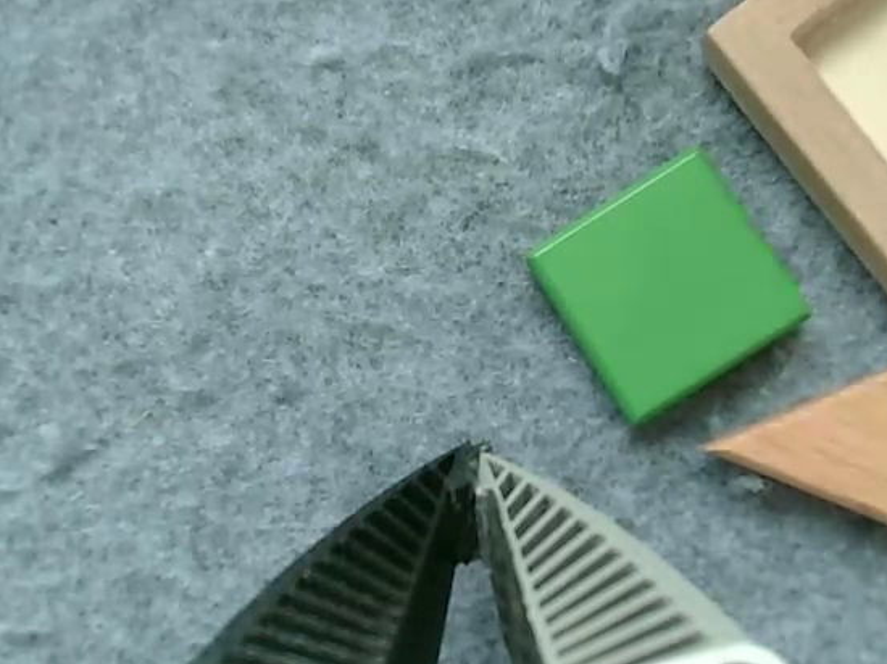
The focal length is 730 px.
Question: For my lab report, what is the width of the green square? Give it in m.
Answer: 0.035

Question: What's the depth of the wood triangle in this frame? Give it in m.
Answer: 0.117

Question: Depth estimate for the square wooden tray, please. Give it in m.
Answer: 0.121

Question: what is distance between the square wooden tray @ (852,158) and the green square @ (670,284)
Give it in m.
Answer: 0.036

